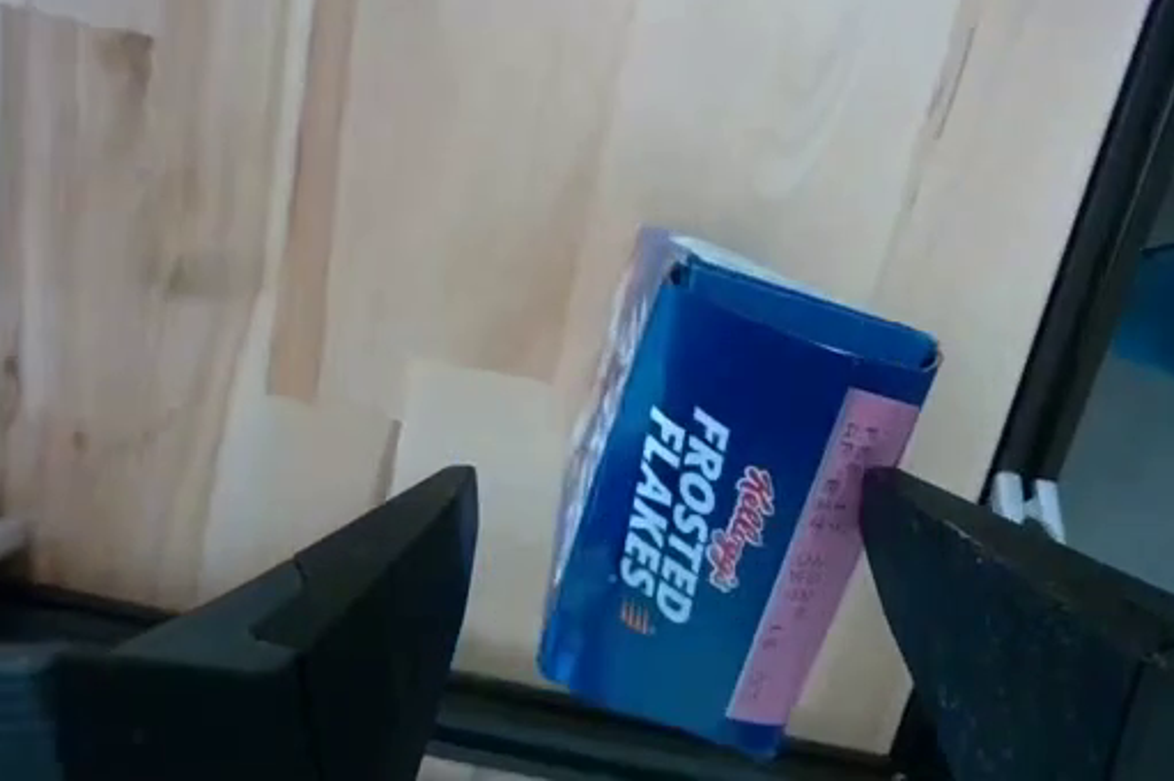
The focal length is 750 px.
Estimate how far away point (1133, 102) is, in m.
0.21
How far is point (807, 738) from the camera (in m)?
0.26
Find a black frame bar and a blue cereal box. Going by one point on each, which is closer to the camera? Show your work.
Black frame bar: at (1099, 253), depth ≈ 22.0 cm
Blue cereal box: at (734, 527), depth ≈ 11.2 cm
Comparison: 11.2 < 22.0
Closer to the camera: blue cereal box
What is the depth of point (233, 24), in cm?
21.0
